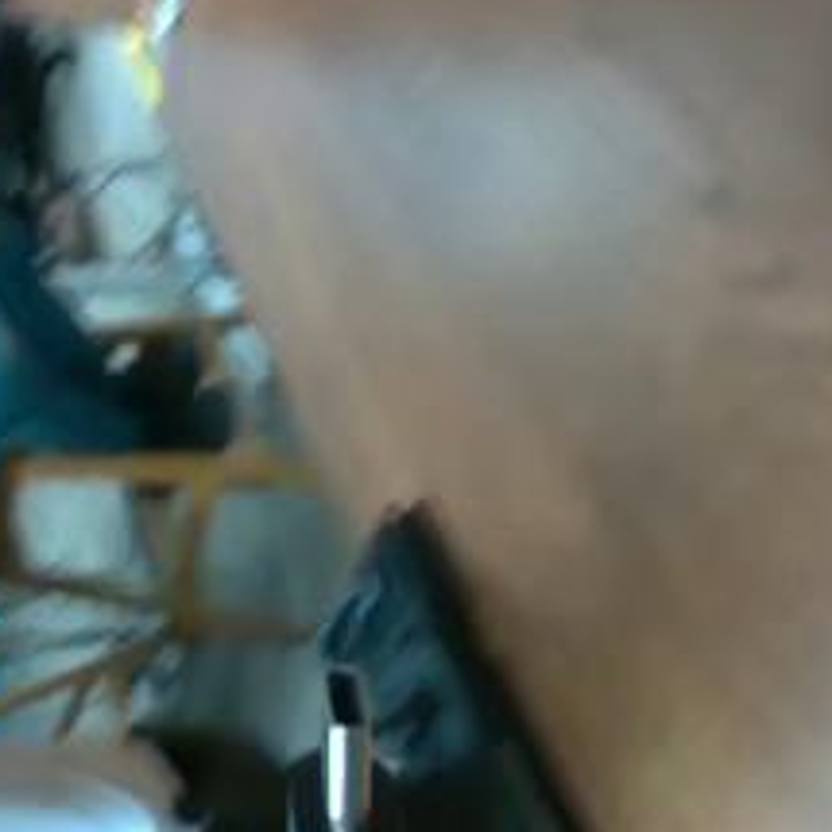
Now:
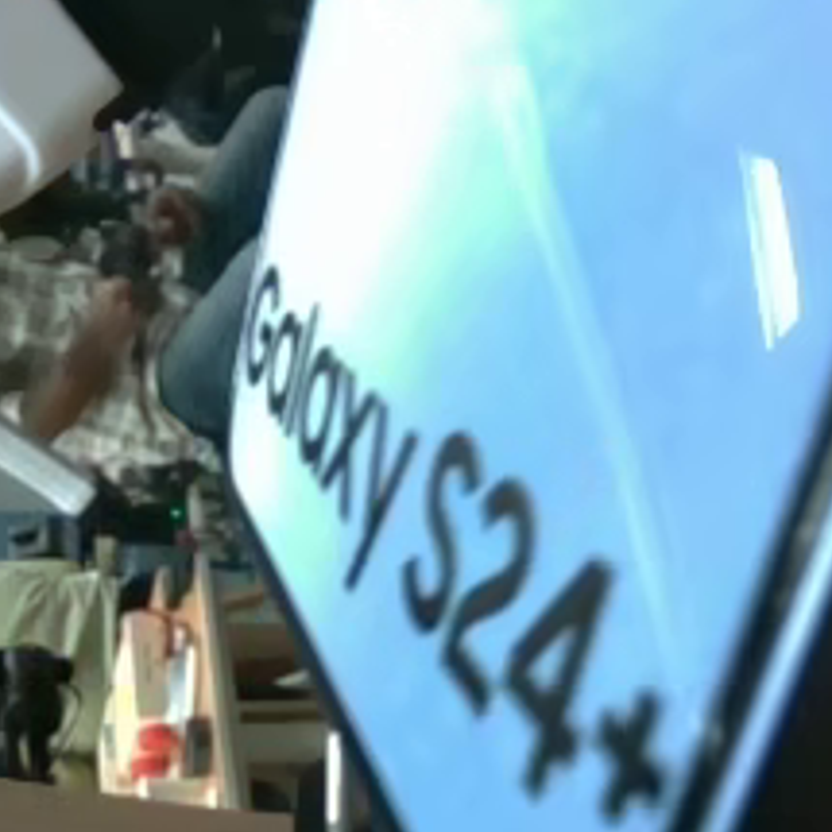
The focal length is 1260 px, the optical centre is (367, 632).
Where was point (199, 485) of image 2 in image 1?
out of view
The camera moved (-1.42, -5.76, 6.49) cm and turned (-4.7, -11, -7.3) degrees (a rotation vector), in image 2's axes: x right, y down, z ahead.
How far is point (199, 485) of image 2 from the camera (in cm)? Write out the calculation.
In image 1: out of view, so can't triangulate
Depth ≈ 192.0 cm
